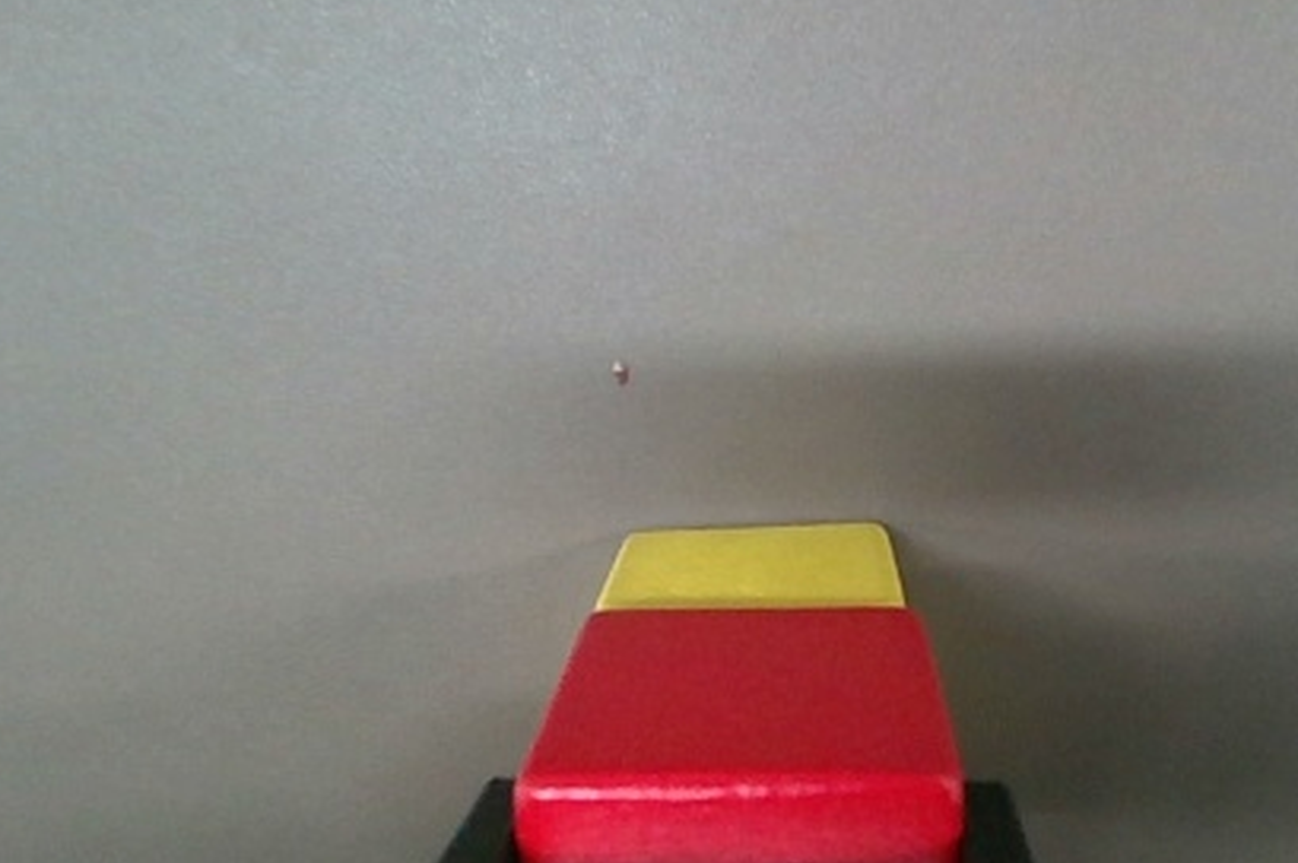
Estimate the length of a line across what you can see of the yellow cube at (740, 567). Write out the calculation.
True size ≈ 4.8 cm
Opposite edges: (610, 570), (895, 565)
Apparent size = √((895 - 610)² + (570 - 565)²) = 285 px
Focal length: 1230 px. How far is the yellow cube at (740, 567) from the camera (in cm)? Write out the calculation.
Depth = focal length · true size / apparent size = 1230 · 4.8 / 285 = 20.7 cm
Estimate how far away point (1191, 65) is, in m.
0.225
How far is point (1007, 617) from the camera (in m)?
0.238
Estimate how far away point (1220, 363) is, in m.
0.233
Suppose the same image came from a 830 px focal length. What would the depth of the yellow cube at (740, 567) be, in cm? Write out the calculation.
Depth = focal length · true size / apparent size = 830 · 4.8 / 285 = 14.0 cm
